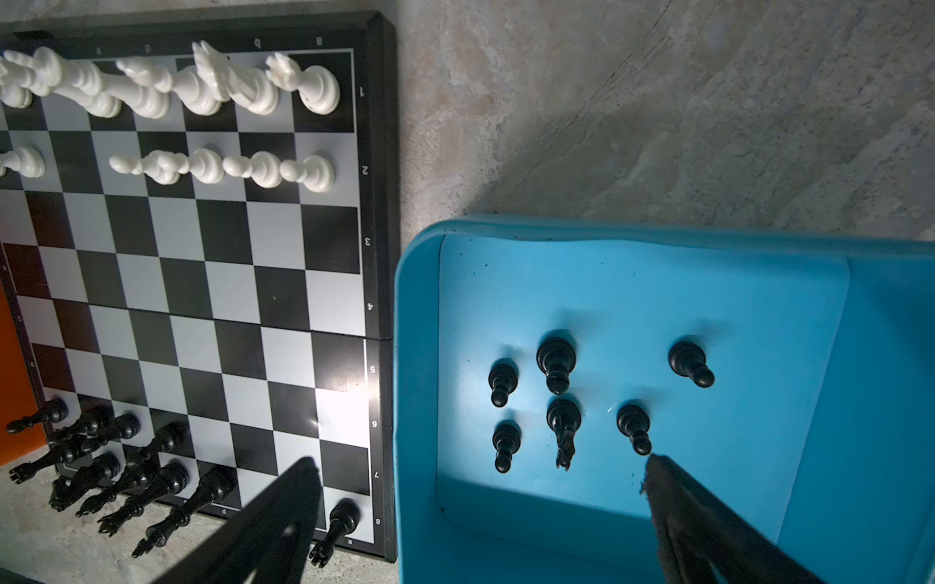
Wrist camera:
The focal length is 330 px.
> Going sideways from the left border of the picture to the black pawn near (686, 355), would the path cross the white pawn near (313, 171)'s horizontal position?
yes
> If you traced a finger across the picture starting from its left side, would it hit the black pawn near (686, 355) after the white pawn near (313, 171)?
yes
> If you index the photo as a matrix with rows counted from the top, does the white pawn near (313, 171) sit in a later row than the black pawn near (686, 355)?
no
